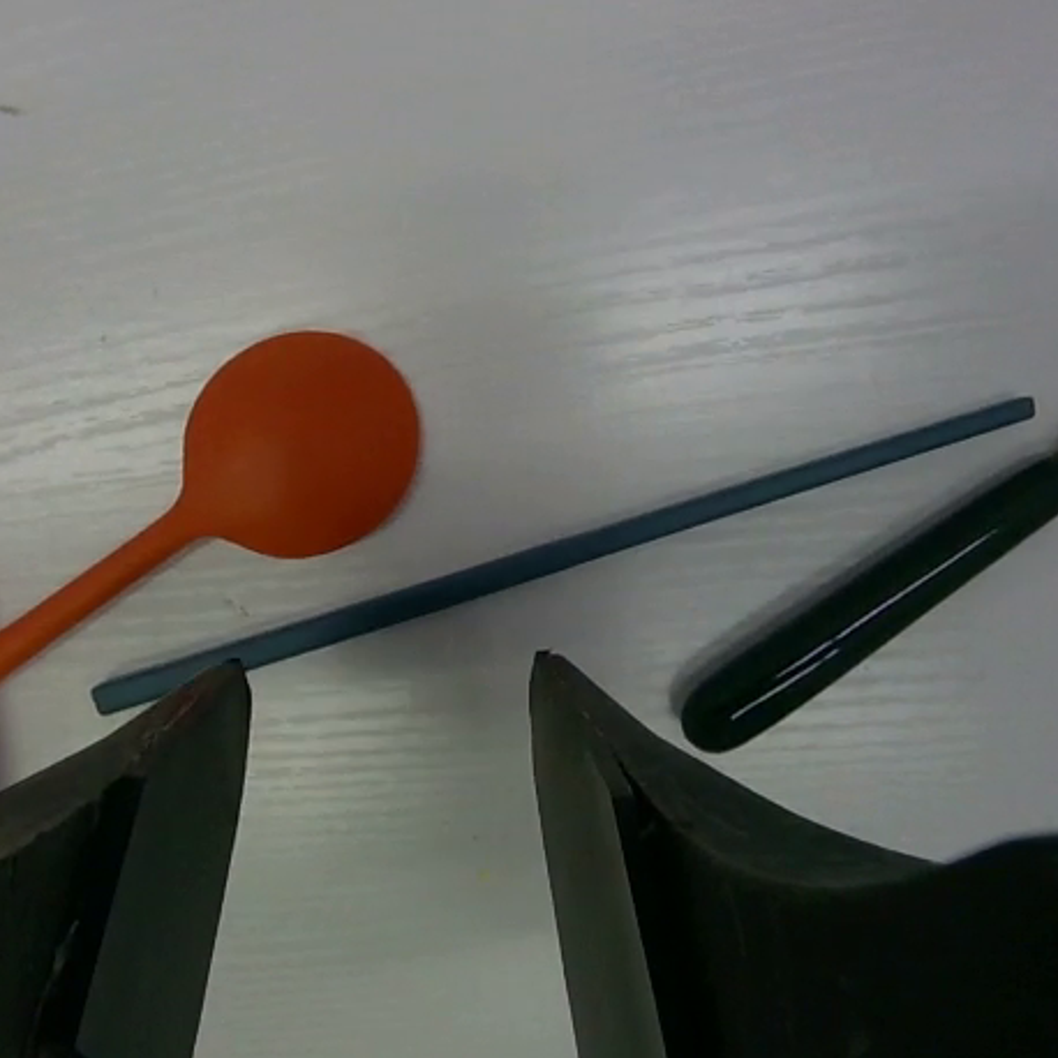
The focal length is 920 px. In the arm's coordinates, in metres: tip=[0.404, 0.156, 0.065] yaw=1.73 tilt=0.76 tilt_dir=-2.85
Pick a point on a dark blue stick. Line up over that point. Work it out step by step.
Dark blue stick: pixel (412, 601)
Spot straight below the gripper: (416, 634)
Error right in the picture ≈ -0.001 m
Error up in the picture ≈ 0.007 m
Picture right, in the arm's axes = (cos(yaw), sin(yaw)) = (cos(1.73), sin(1.73)) = (-0.159, 0.987)
Picture up, in the arm's axes = (-sin(yaw), cos(yaw)) = (-0.987, -0.159)
Move = error right × picture right + error up × picture up = -0.001 × (-0.159, 0.987) + 0.007 × (-0.987, -0.159) = (-0.007, -0.002) m
Goal = tip + move = (0.404, 0.156) + (-0.007, -0.002) = (0.397, 0.154) m
Distance to move = √((-0.007)² + (-0.002)²) = 0.007 m
Already lined up (within 0.02 m)? 0.007 < 0.02, so yes
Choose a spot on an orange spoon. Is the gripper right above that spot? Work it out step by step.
Orange spoon: pixel (306, 428)
Spot straight below the gripper: (416, 634)
Error right in the picture ≈ -0.019 m
Error up in the picture ≈ 0.040 m
Picture right, in the arm's axes = (cos(yaw), sin(yaw)) = (cos(1.73), sin(1.73)) = (-0.159, 0.987)
Picture up, in the arm's axes = (-sin(yaw), cos(yaw)) = (-0.987, -0.159)
Move = error right × picture right + error up × picture up = -0.019 × (-0.159, 0.987) + 0.040 × (-0.987, -0.159) = (-0.036, -0.025) m
Goal = tip + move = (0.404, 0.156) + (-0.036, -0.025) = (0.368, 0.131) m
Distance to move = √((-0.036)² + (-0.025)²) = 0.044 m
Lined up (within 0.02 m)? 0.044 ≥ 0.02, so no
